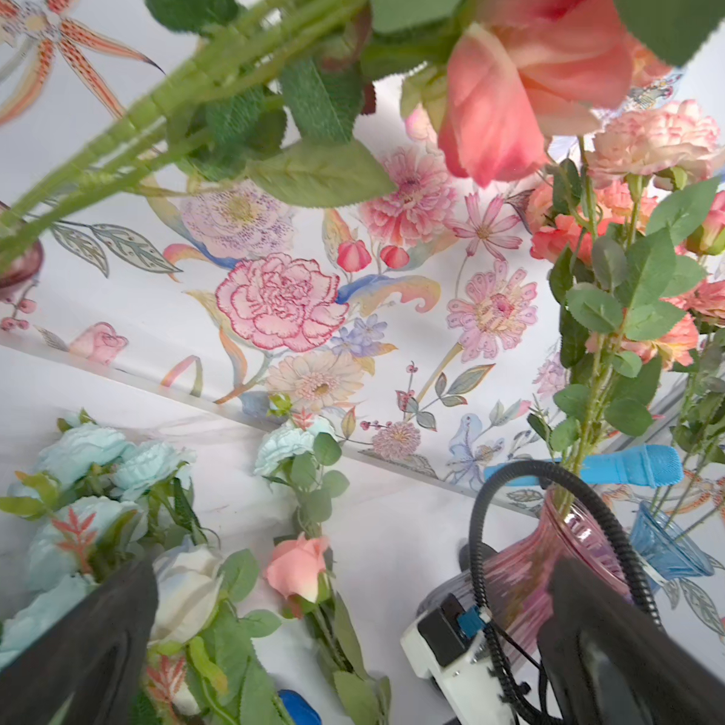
Q: To pass between the bloom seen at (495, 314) and the pink rose seen at (277, 296) without going around either, which side of the pink rose seen at (277, 296) should the fingers skim past, left or right?
A: Right
Q: If a laser pointer held at the pink rose seen at (277, 296) put its dot on the bloom, in which direction across the image was it shining, left or right?
A: Right
